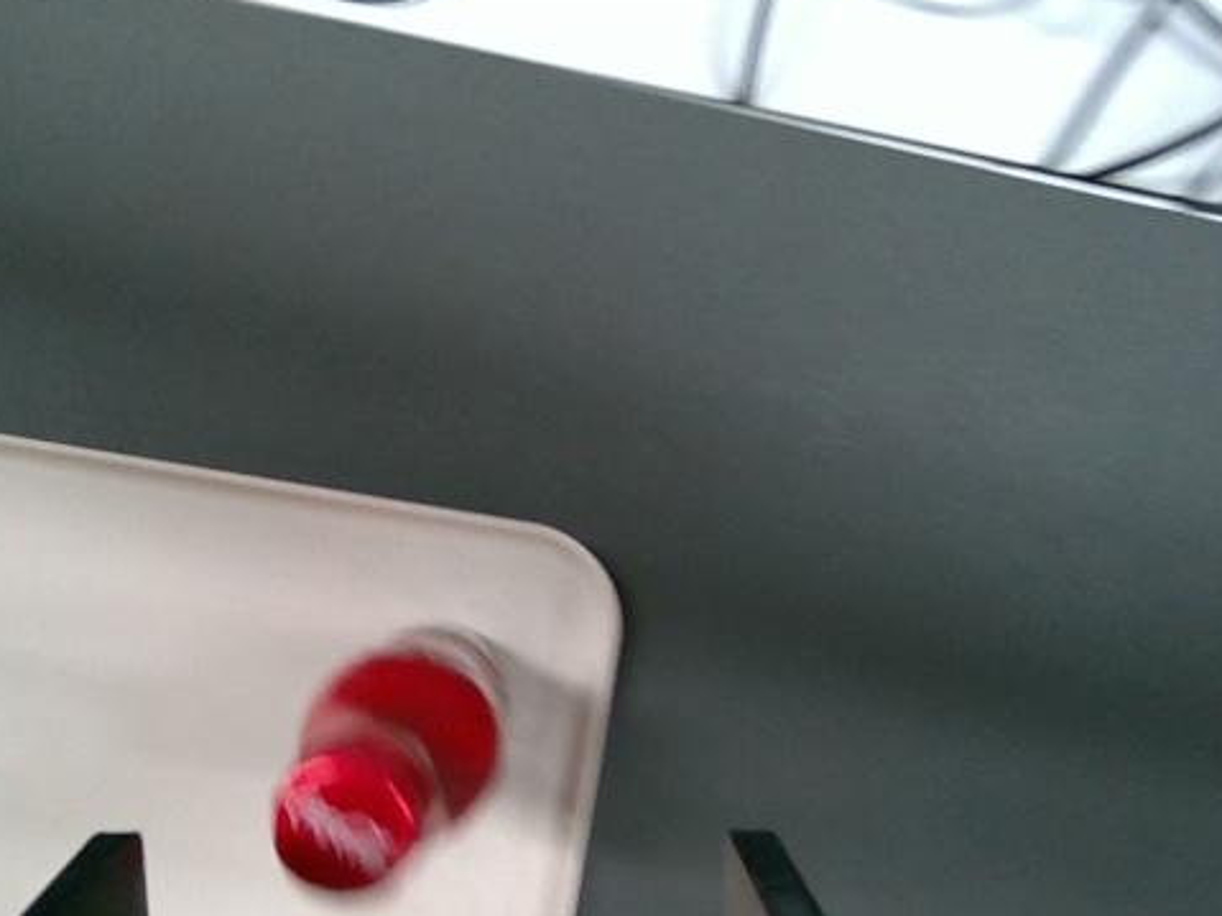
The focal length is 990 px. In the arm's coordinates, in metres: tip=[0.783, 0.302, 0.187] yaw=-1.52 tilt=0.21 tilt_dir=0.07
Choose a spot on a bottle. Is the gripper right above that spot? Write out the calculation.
Bottle: at (355, 815)
Going straight down, the gripper lands at: (442, 788)
Error right in the picture ≈ -0.016 m
Error up in the picture ≈ -0.001 m
Picture right, in the arm's axes = (cos(yaw), sin(yaw)) = (cos(-1.52), sin(-1.52)) = (0.051, -0.999)
Picture up, in the arm's axes = (-sin(yaw), cos(yaw)) = (0.999, 0.051)
Move = error right × picture right + error up × picture up = -0.016 × (0.051, -0.999) + (-0.001) × (0.999, 0.051) = (-0.002, 0.016) m
Goal = tip + move = (0.783, 0.302) + (-0.002, 0.016) = (0.781, 0.318) m
Length of the move = √((-0.002)² + 0.016²) = 0.016 m
Lined up (within 0.02 m)? 0.016 < 0.02, so yes
